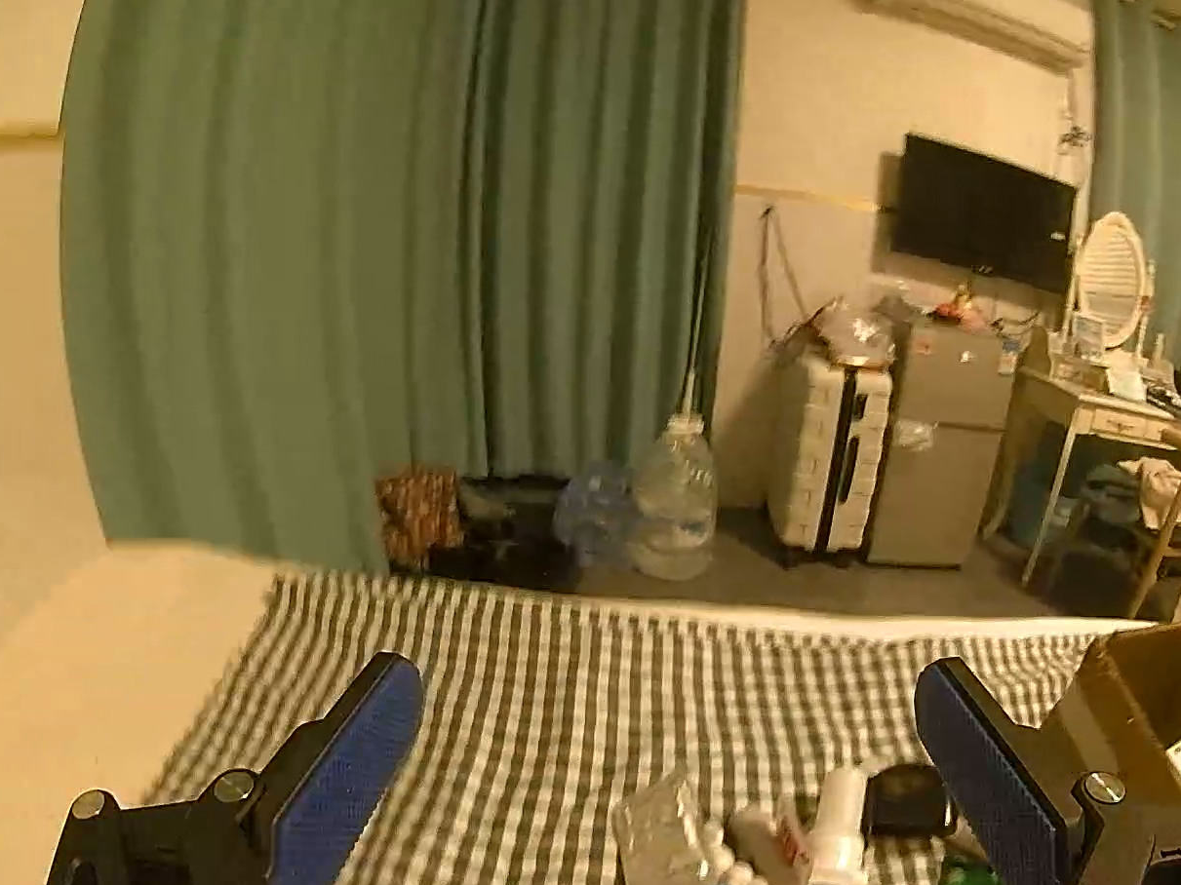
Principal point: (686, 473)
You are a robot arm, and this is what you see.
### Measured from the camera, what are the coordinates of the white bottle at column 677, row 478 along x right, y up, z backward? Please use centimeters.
(2.7, 2.8, -159.9)

